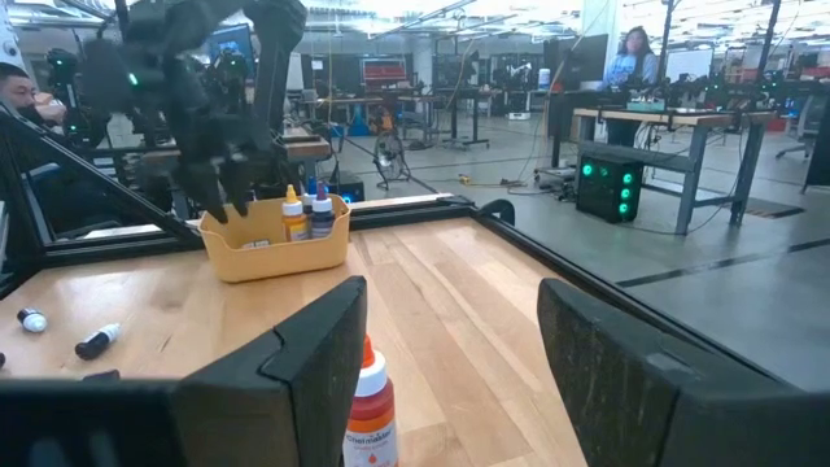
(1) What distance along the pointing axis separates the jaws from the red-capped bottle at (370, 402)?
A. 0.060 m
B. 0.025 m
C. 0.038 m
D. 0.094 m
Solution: D
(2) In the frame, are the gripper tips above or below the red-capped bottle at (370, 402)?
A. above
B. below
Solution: A
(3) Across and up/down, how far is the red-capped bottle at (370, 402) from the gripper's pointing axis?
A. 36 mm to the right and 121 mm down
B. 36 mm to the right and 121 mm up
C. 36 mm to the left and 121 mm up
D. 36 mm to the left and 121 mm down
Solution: D
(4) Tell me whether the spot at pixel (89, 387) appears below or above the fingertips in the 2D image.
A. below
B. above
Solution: A
